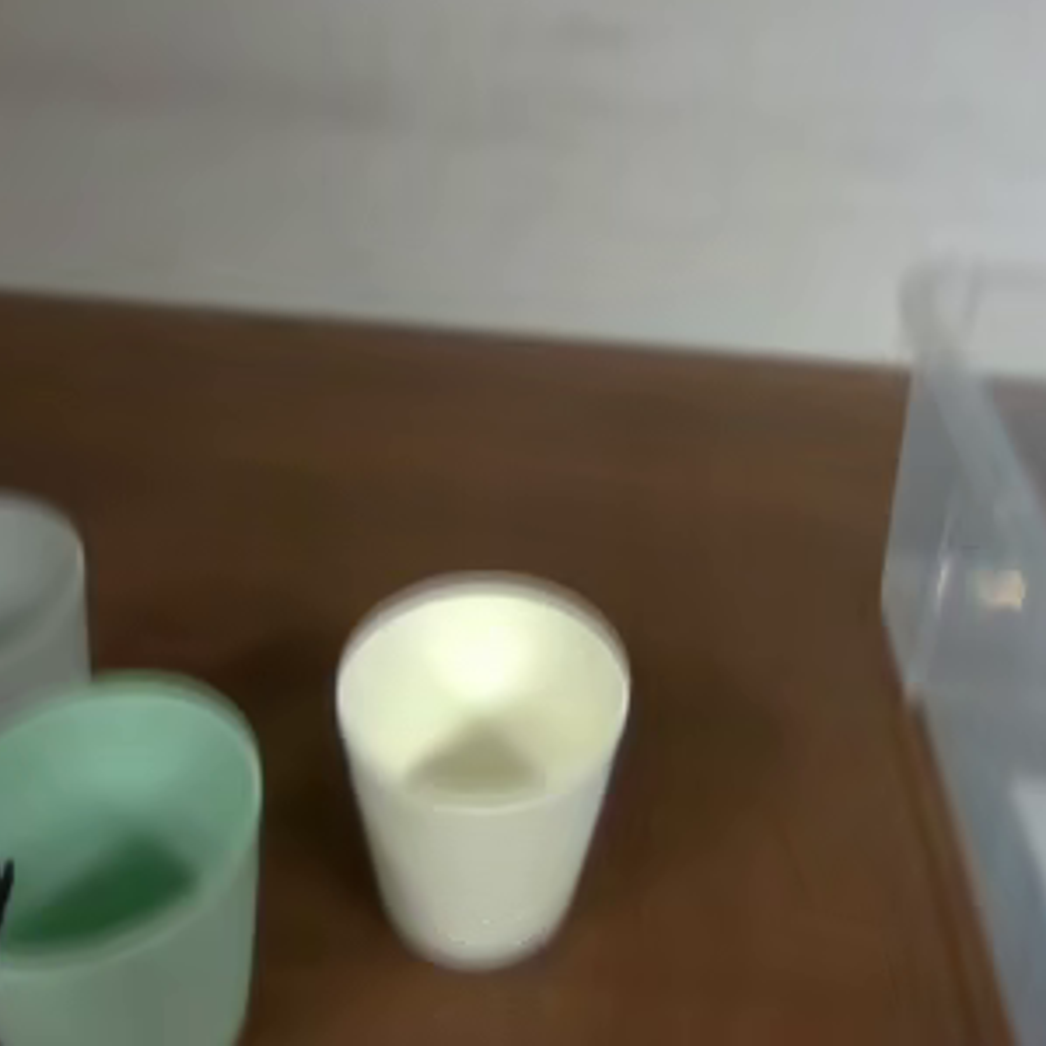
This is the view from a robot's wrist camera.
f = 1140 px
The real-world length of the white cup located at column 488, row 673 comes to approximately 10.9 cm.
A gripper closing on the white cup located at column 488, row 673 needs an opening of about 6.4 cm.
